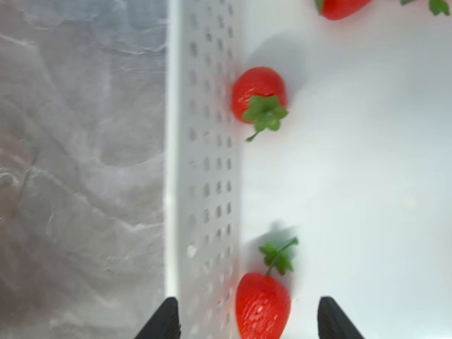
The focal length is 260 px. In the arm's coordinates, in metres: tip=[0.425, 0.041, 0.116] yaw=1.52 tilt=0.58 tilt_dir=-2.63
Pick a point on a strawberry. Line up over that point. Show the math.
Strawberry: at (262, 311)
Going straight down, the gripper lands at: (295, 241)
Offset right in the picture ≈ -0.015 m
Offset up in the picture ≈ -0.036 m
Picture right, in the arm's axes = (cos(yaw), sin(yaw)) = (cos(1.52), sin(1.52)) = (0.051, 0.999)
Picture up, in the arm's axes = (-sin(yaw), cos(yaw)) = (-0.999, 0.051)
Move = offset right × picture right + offset up × picture up = -0.015 × (0.051, 0.999) + (-0.036) × (-0.999, 0.051) = (0.035, -0.017) m
Target = tip + move = (0.425, 0.041) + (0.035, -0.017) = (0.460, 0.024) m
Length of the move = √(0.035² + (-0.017)²) = 0.039 m
Lined up already (within 0.02 m)? 0.039 ≥ 0.02, so no
